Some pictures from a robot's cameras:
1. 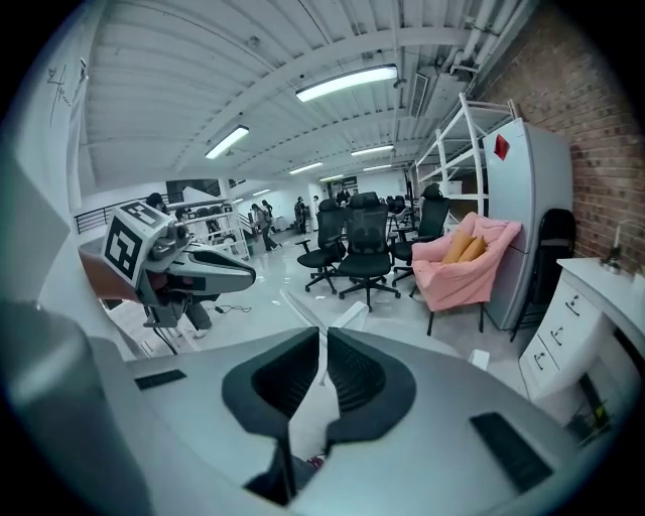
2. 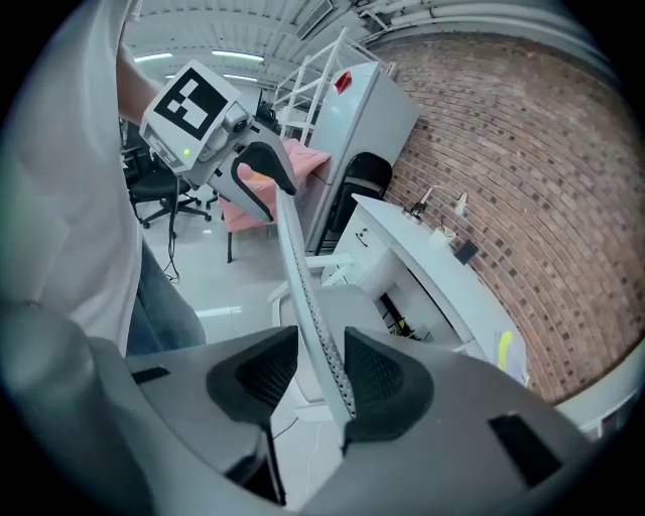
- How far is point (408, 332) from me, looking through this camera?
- 1.1 m
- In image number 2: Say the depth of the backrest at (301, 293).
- 0.1 m
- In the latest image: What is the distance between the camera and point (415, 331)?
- 1.0 m
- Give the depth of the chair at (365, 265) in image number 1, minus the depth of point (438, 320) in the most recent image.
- 0.7 m
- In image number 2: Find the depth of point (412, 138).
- 1.0 m
